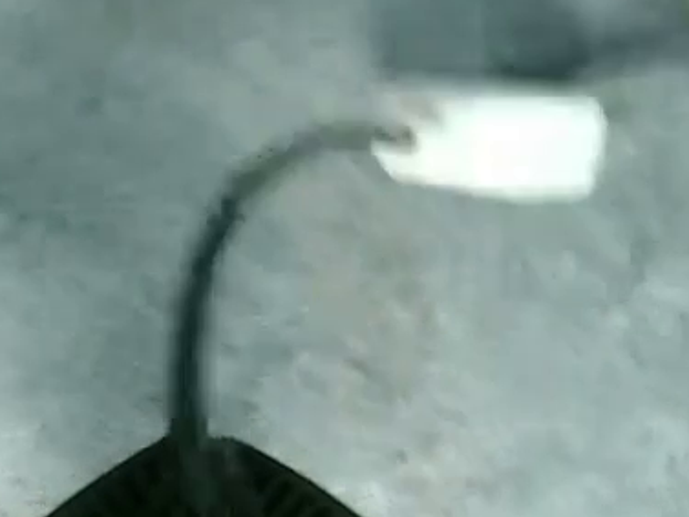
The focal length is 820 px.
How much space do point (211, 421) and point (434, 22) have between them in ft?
0.406

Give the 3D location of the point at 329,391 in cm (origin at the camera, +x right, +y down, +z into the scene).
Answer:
(-0.4, 3.8, 23.4)

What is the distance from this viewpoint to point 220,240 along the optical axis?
8.53 inches

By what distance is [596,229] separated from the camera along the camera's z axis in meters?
0.226

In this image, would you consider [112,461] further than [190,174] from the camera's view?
Yes

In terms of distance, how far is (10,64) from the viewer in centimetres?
19.8

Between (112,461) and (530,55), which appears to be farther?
(112,461)

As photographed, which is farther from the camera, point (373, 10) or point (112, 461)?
point (112, 461)

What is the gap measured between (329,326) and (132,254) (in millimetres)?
58

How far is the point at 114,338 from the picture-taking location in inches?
8.76

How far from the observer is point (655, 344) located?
23.9cm

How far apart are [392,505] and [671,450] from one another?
0.084 m

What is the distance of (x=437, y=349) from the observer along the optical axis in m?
0.233

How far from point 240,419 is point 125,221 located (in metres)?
0.066

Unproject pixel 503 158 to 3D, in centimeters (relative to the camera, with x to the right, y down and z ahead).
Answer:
(4.1, -2.6, 21.8)

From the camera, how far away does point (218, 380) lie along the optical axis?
0.755 feet

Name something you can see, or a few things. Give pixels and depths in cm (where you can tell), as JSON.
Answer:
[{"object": "black cord", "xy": [198, 284]}, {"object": "white block", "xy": [496, 141], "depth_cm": 21.7}]

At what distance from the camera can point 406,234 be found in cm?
22.1
